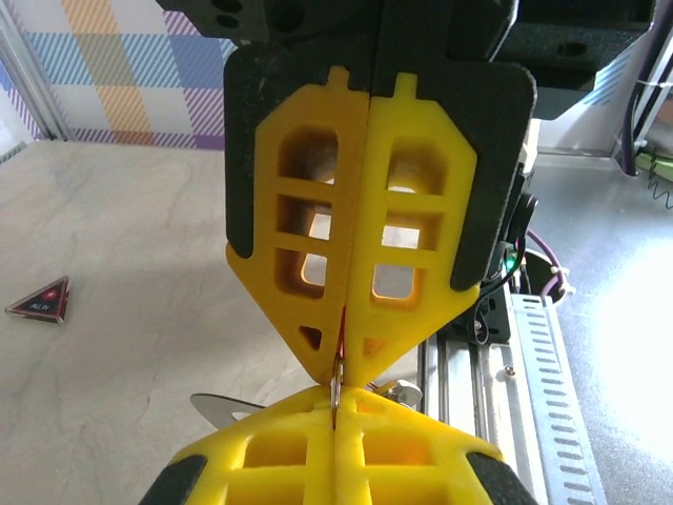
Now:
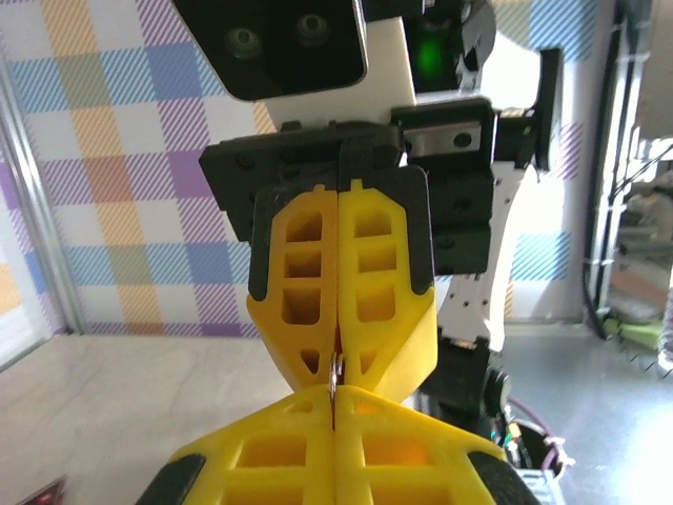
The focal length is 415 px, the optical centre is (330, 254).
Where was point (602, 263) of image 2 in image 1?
[659, 85]
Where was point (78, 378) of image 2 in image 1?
[67, 185]
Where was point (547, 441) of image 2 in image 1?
[553, 269]
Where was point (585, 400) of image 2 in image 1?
[598, 233]
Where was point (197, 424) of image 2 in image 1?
[195, 235]
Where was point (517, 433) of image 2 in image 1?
[523, 262]
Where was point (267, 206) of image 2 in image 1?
moved
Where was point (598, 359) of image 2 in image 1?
[620, 194]
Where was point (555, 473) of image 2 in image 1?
[555, 299]
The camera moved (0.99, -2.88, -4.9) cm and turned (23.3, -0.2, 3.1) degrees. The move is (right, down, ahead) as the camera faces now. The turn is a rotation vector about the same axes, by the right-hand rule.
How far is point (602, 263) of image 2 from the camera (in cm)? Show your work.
Match in image 1: (659, 85)
Lens distortion: small
Without the rotation = (659, 85) rotated by (-23.3, 0.2, -3.1) degrees = (630, 246)
Shift in x = 630 - 602 = 28 px
Pixels from centre = 630 - 330 = 300 px
Depth = (focal length × move right - pixels from centre × move ahead) / shift = (415 × 0.99 - 300 × (-4.9)) / 28 = (410.85 - (-1470)) / 28 = 1880.85 / 28 = 67.2 cm
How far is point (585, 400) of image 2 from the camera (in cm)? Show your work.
Match in image 1: (598, 233)
Lens distortion: small
Without the rotation = (598, 233) rotated by (-23.3, 0.2, -3.1) degrees = (619, 392)
Shift in x = 619 - 585 = 34 px
Pixels from centre = 619 - 330 = 289 px
Depth = (focal length × move right - pixels from centre × move ahead) / shift = (415 × 0.99 - 289 × (-4.9)) / 34 = (410.85 - (-1416.1)) / 34 = 1826.95 / 34 = 53.7 cm
